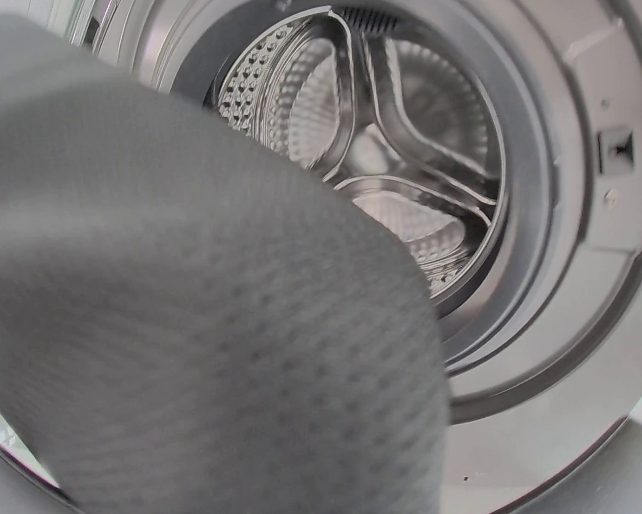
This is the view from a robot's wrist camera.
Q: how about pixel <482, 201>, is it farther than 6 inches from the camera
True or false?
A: True.
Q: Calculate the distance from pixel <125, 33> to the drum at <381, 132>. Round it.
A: 14 inches.
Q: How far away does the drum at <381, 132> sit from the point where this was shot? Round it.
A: 14 inches.
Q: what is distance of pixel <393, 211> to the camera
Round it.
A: 17 inches.
